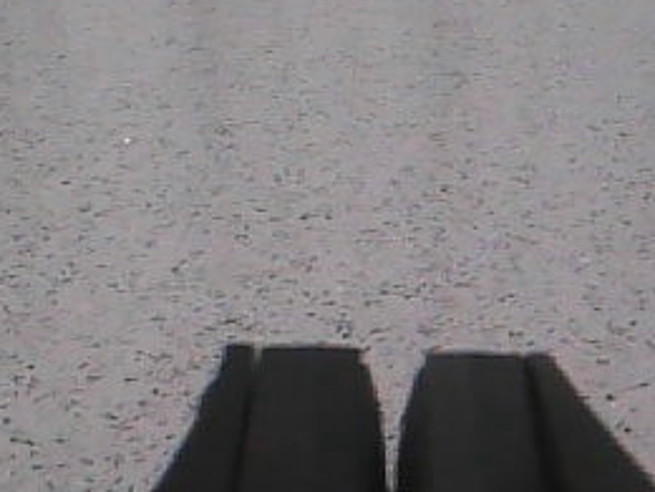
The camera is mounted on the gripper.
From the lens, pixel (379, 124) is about 419 millimeters away.
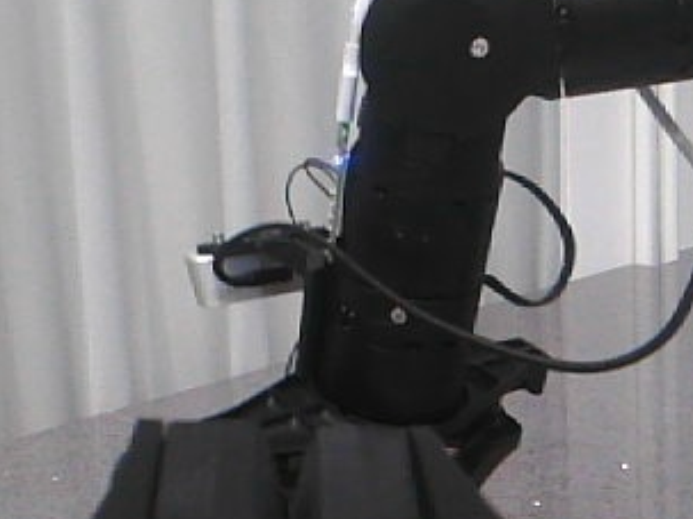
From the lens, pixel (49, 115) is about 789 millimeters away.
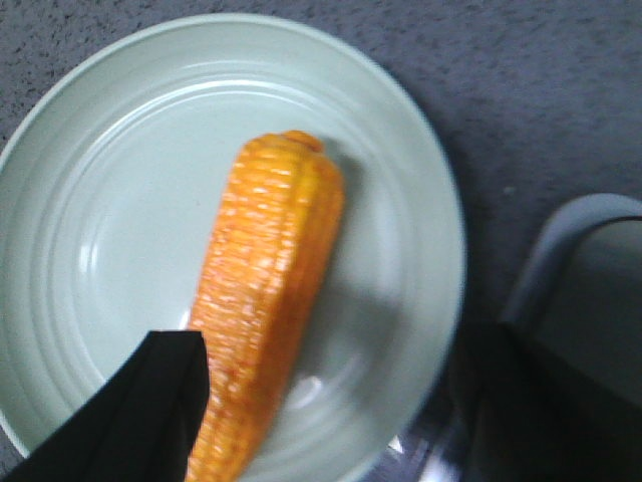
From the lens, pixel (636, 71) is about 196 millimeters away.
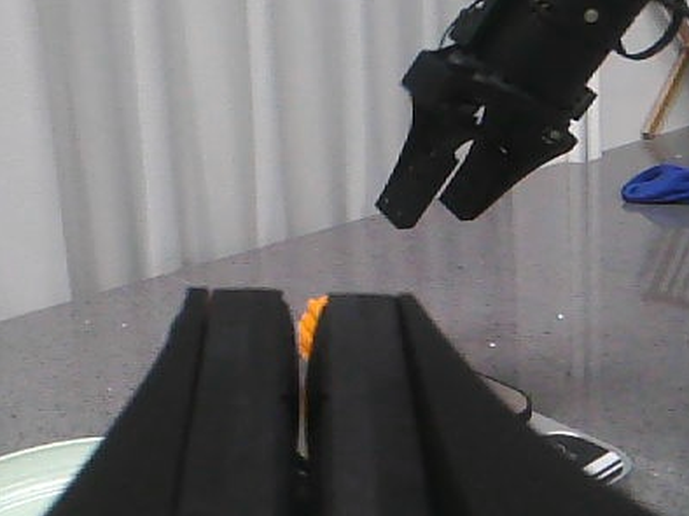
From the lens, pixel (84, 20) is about 753 millimeters away.
